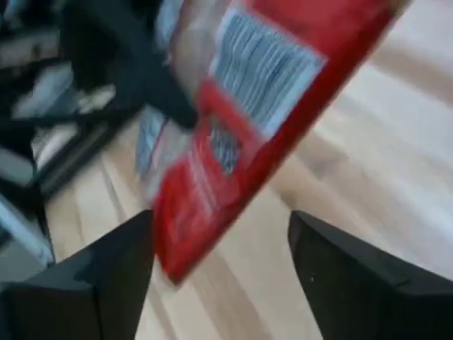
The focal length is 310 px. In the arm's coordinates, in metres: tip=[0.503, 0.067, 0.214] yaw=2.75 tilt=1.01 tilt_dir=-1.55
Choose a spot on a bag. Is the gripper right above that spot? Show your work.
Bag: at (258, 104)
Going straight down, the gripper lands at: (334, 295)
Gap right in the image ≈ 0.023 m (measured parallel to the ground, though from here the point appears left of the landing spot)
Gap up in the image ≈ 0.034 m
Image right, in the arm's axes = (cos(yaw), sin(yaw)) = (cos(2.75), sin(2.75)) = (-0.924, 0.382)
Image up, in the arm's axes = (-sin(yaw), cos(yaw)) = (-0.382, -0.924)
Move = gap right × image right + gap up × image up = 0.023 × (-0.924, 0.382) + 0.034 × (-0.382, -0.924) = (-0.034, -0.023) m
New position = tip + move = (0.503, 0.067) + (-0.034, -0.023) = (0.469, 0.044) m
Length of the move = √((-0.034)² + (-0.023)²) = 0.041 m
Lined up (within 0.02 m)? 0.041 ≥ 0.02, so no
